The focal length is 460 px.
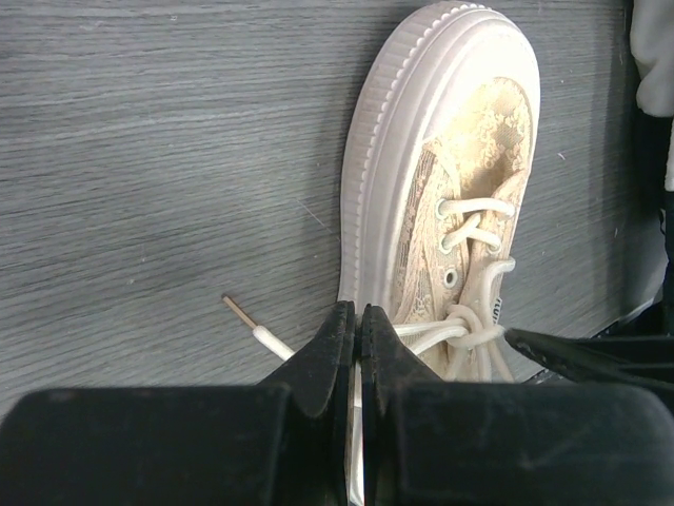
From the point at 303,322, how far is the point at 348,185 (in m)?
0.070

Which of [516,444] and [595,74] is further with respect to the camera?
[595,74]

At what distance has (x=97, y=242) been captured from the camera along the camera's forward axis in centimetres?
16.8

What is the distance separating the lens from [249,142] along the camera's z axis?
7.47 inches

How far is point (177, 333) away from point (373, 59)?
0.493ft

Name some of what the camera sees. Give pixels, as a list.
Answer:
- doubled lace (441, 330)

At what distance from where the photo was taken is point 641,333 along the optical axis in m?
0.432

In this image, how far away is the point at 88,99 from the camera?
15.6 cm

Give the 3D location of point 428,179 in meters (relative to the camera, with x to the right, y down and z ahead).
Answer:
(0.037, -0.030, 0.184)

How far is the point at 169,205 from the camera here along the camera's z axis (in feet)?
0.585

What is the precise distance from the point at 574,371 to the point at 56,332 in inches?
7.30

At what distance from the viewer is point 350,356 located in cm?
9.7

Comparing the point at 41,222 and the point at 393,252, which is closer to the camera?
the point at 41,222

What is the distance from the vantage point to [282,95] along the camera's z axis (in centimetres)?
19.3

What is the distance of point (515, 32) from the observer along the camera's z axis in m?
0.189

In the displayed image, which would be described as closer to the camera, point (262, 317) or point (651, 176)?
point (262, 317)

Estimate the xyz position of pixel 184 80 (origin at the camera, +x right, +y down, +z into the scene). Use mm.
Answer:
(-56, -64, 171)

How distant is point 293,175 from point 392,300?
7.0 centimetres
